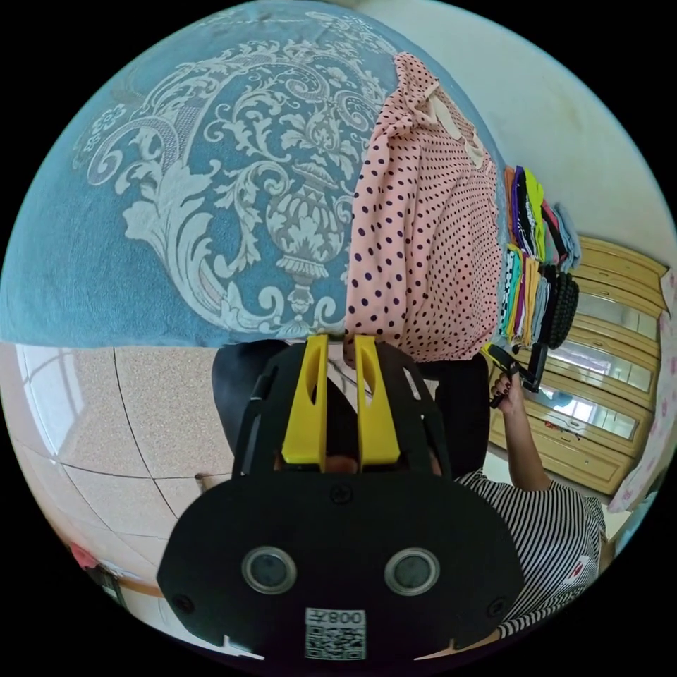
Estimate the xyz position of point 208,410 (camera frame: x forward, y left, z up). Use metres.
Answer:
(0.864, 0.698, -0.347)

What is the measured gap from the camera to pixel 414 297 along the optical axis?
0.305 meters

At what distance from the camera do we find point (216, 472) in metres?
0.932

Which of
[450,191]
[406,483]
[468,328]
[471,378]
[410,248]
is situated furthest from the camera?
[471,378]

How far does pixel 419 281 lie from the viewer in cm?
30.1

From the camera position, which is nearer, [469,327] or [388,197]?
[388,197]

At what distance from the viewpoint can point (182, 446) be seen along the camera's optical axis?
79.0 cm

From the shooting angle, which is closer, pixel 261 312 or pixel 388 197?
pixel 261 312

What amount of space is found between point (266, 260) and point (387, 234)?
0.169 m

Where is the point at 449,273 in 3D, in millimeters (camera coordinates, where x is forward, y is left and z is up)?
(385, -239, 157)

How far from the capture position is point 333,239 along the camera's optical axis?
21.8cm

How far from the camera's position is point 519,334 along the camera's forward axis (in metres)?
0.778

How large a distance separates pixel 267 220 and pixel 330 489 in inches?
8.49

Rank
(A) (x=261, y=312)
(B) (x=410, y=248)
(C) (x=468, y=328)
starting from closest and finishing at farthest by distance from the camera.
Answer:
(A) (x=261, y=312)
(B) (x=410, y=248)
(C) (x=468, y=328)

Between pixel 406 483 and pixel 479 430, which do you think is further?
pixel 479 430

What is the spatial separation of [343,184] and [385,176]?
0.083m

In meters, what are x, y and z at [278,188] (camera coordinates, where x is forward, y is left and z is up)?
(0.165, 0.067, 0.164)

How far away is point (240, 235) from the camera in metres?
0.156

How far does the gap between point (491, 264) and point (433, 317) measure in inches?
18.01

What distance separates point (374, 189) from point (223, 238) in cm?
20.5

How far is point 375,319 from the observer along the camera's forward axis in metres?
0.266

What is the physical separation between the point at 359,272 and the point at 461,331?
38.4cm

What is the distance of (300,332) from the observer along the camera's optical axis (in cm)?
22.5
